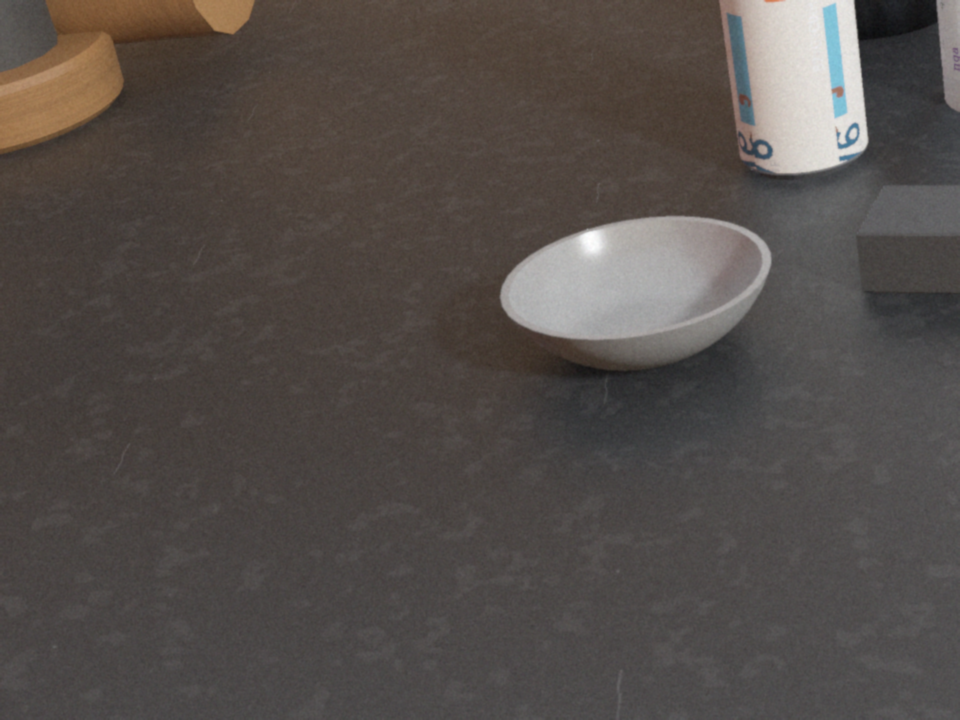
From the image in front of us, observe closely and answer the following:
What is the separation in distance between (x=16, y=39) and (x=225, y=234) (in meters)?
0.234

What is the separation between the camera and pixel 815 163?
32.63 inches

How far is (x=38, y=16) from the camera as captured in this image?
1.070 meters

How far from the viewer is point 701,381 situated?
700 millimetres

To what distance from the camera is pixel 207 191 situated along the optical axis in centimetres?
95.0

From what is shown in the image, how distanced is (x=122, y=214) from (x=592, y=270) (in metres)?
0.279

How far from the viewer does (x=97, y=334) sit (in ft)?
2.717

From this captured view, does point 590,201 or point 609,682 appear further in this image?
point 590,201

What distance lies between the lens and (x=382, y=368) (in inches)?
29.67

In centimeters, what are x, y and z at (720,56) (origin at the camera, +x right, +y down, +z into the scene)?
(11.7, -14.7, 98.5)

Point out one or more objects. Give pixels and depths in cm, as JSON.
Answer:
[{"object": "bowl", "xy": [637, 290], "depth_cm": 75.9}]

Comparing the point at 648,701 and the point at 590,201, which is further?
the point at 590,201

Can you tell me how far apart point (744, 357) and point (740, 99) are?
0.163 meters

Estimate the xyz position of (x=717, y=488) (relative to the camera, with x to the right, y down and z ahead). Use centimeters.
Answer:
(7.4, 4.0, 63.7)

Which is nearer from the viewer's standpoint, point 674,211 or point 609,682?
point 609,682

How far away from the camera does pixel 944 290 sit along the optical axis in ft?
2.373

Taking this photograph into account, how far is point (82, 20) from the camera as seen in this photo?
108.6 cm

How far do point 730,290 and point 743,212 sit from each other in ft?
0.298
